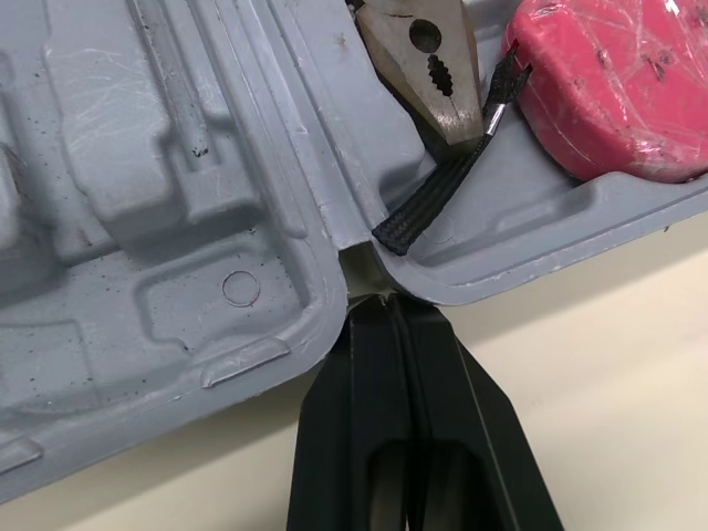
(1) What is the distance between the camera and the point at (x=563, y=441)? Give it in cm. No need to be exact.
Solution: around 10 centimeters
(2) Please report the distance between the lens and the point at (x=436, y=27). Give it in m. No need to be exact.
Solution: around 0.10 meters
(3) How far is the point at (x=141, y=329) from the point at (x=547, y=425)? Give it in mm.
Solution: around 95 millimeters
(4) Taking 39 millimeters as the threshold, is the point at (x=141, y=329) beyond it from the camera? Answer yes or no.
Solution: yes
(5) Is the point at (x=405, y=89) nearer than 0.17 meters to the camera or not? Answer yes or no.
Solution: yes
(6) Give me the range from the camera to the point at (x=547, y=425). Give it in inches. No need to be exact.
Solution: around 4 inches
